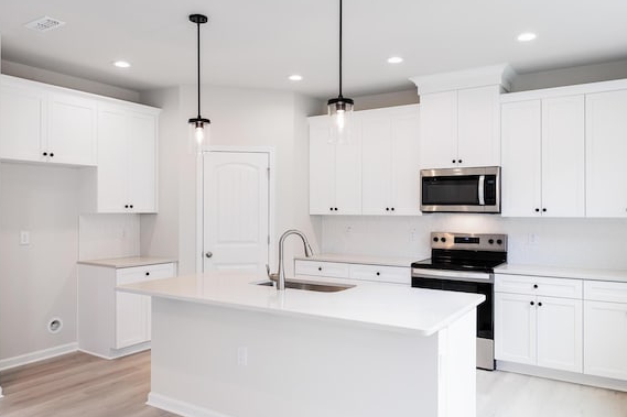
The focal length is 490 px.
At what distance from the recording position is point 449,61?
13.5 ft

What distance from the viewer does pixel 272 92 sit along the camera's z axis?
5.16 metres

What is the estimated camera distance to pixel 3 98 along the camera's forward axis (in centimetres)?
384

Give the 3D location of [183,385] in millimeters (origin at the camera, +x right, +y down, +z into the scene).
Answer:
(-868, 1183, 3303)

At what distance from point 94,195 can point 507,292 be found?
379 centimetres

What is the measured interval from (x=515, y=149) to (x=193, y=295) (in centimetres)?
300

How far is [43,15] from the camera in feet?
10.4

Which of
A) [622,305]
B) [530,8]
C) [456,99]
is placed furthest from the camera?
[456,99]

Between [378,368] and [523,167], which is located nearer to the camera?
[378,368]

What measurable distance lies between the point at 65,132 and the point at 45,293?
1.50 metres

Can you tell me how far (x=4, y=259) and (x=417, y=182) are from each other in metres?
3.78

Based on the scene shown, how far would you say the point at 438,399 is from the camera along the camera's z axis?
239 centimetres

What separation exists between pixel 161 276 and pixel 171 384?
162cm

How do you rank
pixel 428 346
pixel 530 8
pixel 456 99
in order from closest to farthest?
pixel 428 346
pixel 530 8
pixel 456 99

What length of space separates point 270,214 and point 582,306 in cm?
290

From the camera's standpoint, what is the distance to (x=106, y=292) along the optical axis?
453cm

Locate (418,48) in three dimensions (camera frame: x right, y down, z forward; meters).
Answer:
(0.81, -1.24, 3.84)

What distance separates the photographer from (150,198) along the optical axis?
16.6 ft

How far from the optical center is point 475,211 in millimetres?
4371

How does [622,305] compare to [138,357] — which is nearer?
[622,305]

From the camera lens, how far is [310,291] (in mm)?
3167

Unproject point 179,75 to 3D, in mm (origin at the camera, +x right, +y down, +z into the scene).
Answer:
(-1259, -1249, 4608)

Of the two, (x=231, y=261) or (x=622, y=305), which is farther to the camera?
(x=231, y=261)
